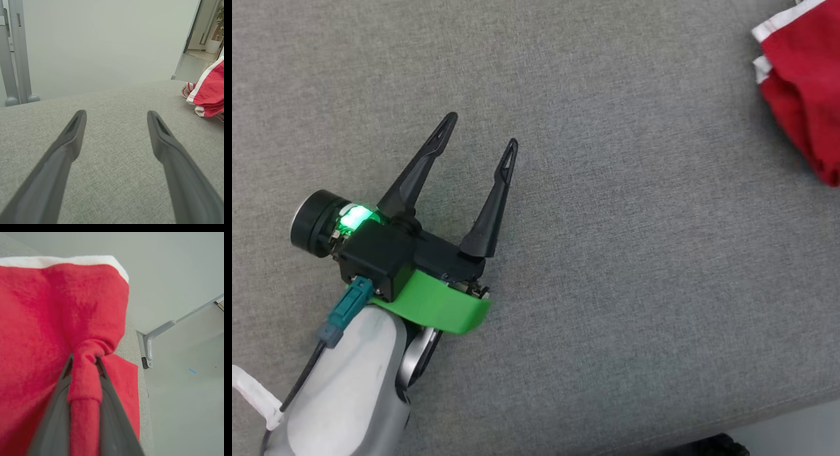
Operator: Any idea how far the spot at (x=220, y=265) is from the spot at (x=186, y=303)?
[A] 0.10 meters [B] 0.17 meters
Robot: B
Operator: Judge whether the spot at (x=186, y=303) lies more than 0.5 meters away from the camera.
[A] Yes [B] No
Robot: A
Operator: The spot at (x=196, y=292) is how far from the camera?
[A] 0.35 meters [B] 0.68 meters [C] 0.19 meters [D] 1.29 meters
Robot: B
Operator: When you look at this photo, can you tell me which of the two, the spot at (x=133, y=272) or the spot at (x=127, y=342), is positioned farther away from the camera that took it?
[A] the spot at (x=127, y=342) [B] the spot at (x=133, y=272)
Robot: B
